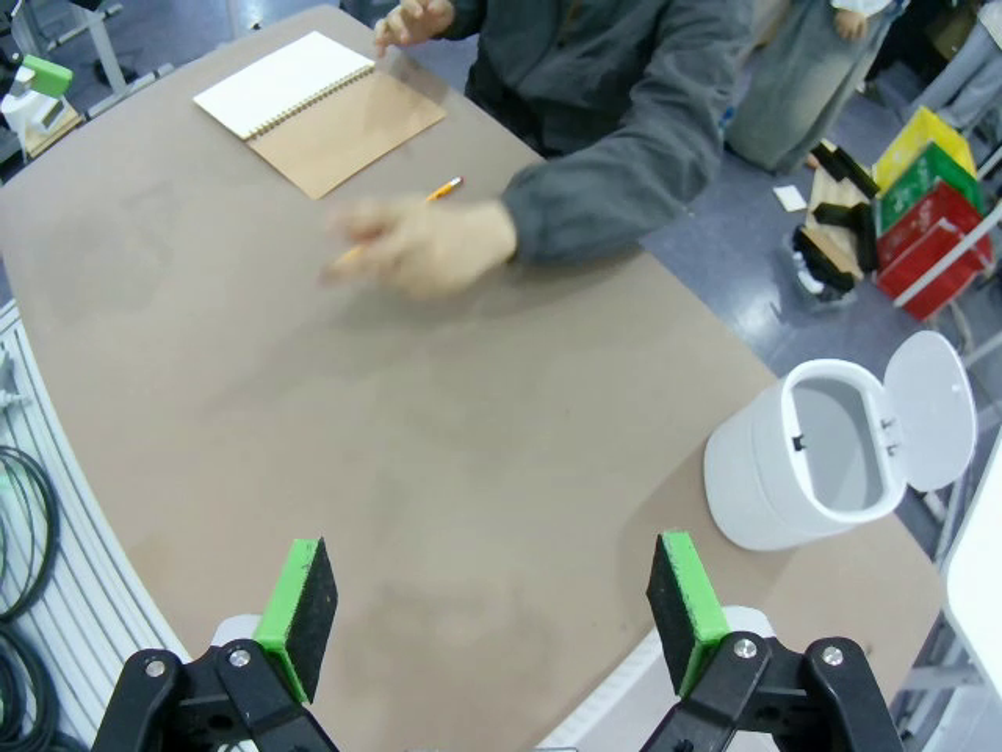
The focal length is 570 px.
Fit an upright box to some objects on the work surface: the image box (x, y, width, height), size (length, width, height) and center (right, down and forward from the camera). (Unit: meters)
- white trash bin: [705, 332, 272, 218]; [0.137, 0.131, 0.221]; [0.260, 0.057, 0.401] m

